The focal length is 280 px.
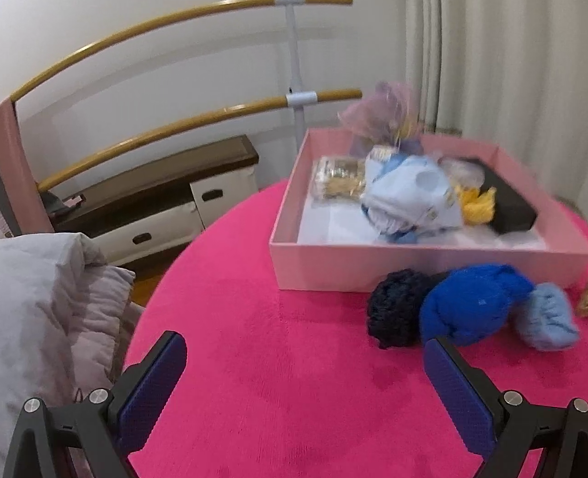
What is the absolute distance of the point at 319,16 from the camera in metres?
1.114

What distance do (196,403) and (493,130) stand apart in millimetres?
1330

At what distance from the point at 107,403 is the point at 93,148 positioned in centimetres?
159.1

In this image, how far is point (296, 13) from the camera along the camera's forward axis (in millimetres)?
1079

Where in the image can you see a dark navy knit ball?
[396, 308]

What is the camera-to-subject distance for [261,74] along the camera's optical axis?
124.5 cm

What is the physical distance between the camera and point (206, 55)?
3.647 ft

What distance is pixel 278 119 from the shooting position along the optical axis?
4.654ft

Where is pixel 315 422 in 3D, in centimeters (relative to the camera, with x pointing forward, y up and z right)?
(15.3, -11.3, 1.3)

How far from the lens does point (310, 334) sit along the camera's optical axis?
206 millimetres

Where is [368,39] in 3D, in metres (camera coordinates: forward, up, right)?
(1.235, 1.066, 0.386)

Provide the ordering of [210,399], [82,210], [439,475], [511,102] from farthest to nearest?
[82,210] → [511,102] → [210,399] → [439,475]

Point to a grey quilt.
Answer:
[4,324]

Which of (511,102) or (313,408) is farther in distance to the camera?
(511,102)

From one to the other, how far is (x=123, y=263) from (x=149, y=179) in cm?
45.0

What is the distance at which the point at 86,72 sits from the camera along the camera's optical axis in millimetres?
940

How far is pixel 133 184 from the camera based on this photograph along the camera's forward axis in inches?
47.50

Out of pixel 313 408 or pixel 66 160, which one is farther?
pixel 66 160

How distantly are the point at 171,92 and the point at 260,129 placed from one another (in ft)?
1.656
